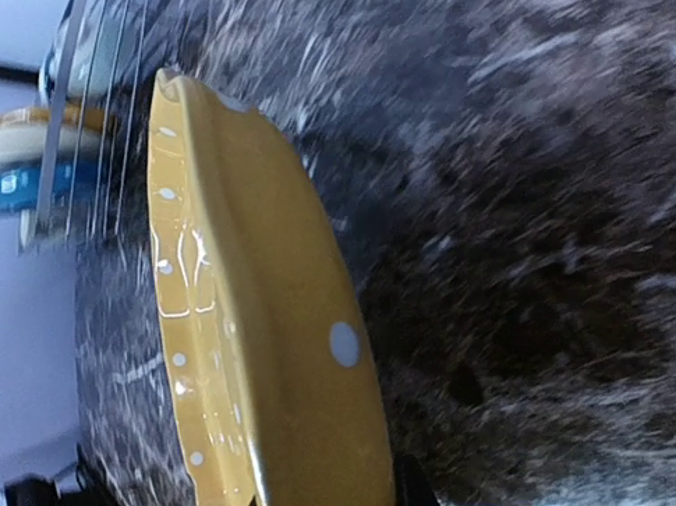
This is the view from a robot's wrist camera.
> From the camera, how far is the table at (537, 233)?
Somewhere near 153 mm.
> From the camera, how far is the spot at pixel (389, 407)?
Somewhere near 199 mm.
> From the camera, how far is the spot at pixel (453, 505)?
Somewhere near 169 mm.
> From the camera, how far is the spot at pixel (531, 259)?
Somewhere near 154 mm.
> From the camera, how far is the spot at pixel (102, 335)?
Somewhere near 597 mm.
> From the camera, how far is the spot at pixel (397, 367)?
Somewhere near 197 mm.
